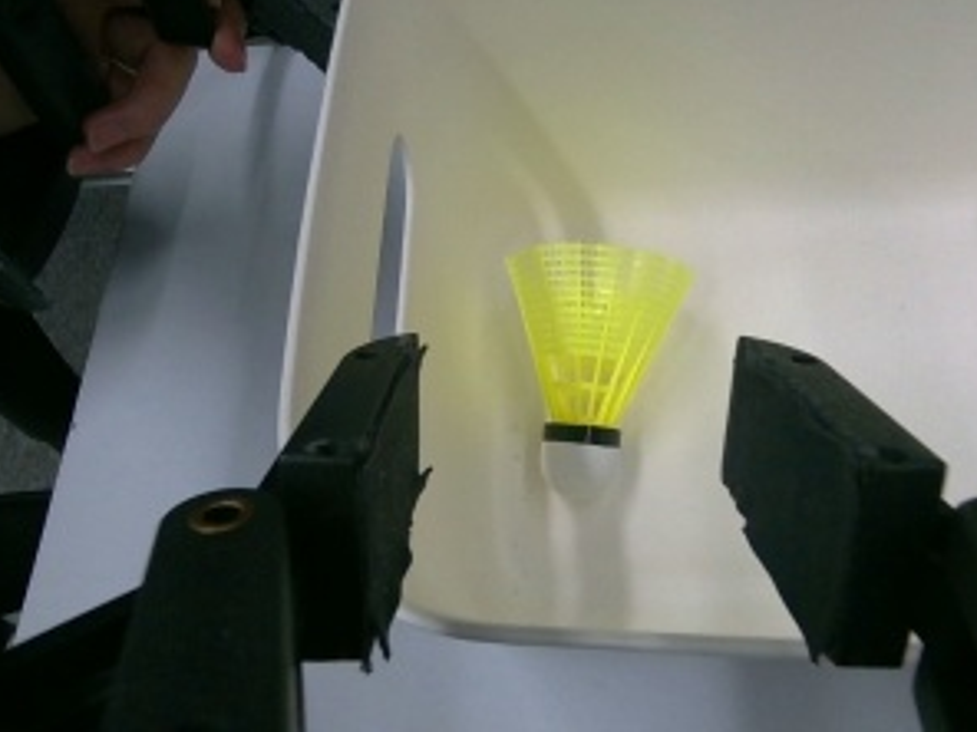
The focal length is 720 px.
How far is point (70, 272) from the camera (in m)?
1.122
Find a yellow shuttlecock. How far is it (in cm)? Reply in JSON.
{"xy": [595, 351], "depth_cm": 23.3}
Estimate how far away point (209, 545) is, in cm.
6.3
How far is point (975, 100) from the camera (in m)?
0.251
